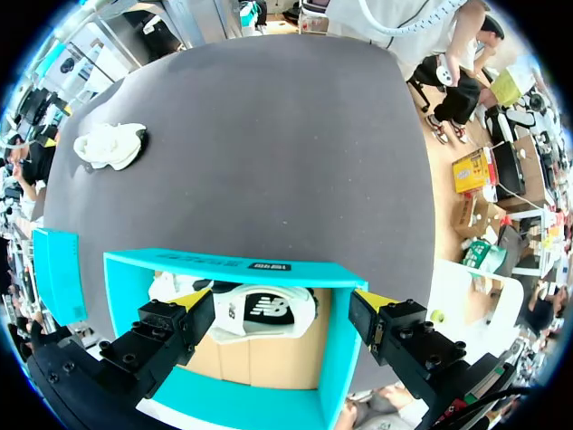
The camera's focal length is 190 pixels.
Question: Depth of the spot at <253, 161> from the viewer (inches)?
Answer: 13.5 inches

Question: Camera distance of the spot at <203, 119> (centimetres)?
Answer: 35.8 centimetres

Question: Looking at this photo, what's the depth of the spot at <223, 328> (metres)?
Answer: 0.215 metres

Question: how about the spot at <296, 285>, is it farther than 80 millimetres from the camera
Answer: yes

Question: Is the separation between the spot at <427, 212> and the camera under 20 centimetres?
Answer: no

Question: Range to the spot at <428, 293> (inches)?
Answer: 12.1 inches

